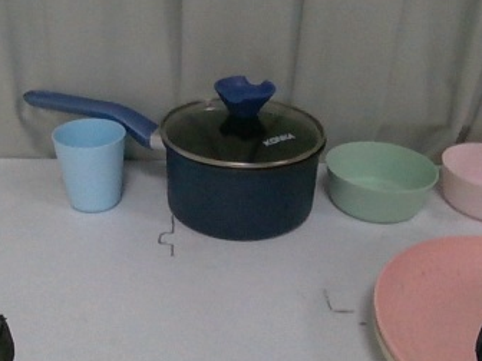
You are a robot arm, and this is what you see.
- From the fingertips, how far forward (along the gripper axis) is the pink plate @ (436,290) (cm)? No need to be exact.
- Around 31cm.
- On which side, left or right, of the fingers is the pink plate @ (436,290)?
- Right.
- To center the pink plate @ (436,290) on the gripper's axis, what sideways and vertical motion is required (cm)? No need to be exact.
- Right: 21cm / down: 24cm.
